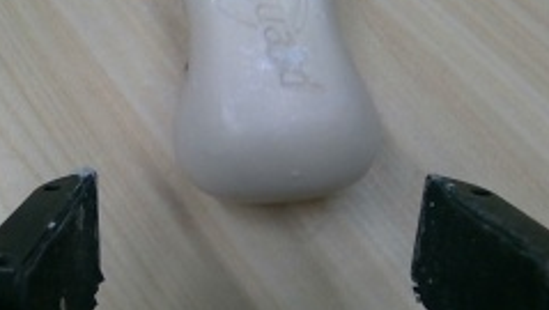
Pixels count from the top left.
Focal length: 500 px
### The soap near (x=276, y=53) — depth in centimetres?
12.1 centimetres

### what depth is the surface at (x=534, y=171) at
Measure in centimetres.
15.4 centimetres

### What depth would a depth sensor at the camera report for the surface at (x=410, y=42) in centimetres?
16.2 centimetres

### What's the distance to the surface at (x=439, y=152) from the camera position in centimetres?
15.2 centimetres

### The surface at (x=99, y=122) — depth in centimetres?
14.2 centimetres

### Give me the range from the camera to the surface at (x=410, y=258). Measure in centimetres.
14.2 centimetres

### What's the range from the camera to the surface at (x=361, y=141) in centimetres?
12.3 centimetres

